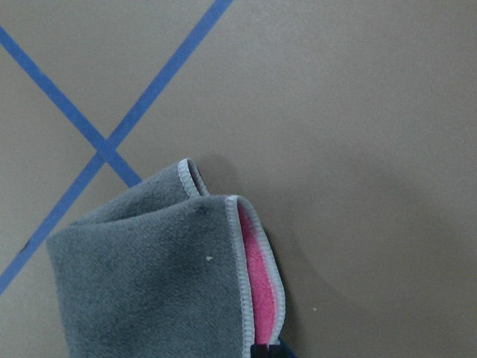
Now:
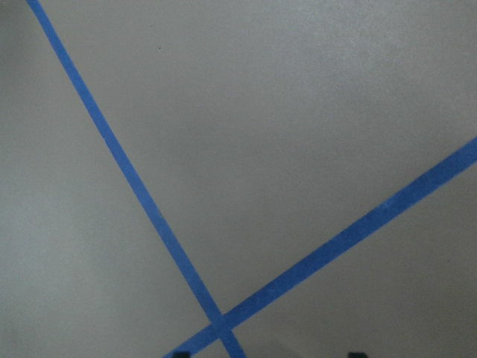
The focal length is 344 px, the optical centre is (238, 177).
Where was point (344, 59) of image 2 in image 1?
out of view
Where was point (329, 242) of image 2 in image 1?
[186, 44]
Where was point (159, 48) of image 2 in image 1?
out of view
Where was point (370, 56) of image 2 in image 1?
out of view
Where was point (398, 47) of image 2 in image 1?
out of view
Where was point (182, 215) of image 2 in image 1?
[62, 67]
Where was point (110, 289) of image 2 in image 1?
[6, 159]
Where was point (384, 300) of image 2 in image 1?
[235, 76]
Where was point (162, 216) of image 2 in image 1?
[44, 75]
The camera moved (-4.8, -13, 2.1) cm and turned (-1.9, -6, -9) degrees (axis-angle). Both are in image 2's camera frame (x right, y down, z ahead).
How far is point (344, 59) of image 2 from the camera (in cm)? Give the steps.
In image 1: out of view, so can't triangulate
Depth ≈ 20.2 cm
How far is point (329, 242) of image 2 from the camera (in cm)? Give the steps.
In image 1: (186, 44)
Lens distortion: small
With the camera's turn undone = (186, 44) rotated by (1.9, 6, 9) degrees = (244, 28)
Shift in y = 28 - 242 = -214 px
Pixels from centre = 28 - 177 = -149 px
Depth = (focal length · move down - pixels from centre · move ahead) / shift = (344 · (-13) - (-149) · 2.1) / (-214) = (-4472 - (-312.9)) / (-214) = -4159.1 / (-214) = 19.4 cm
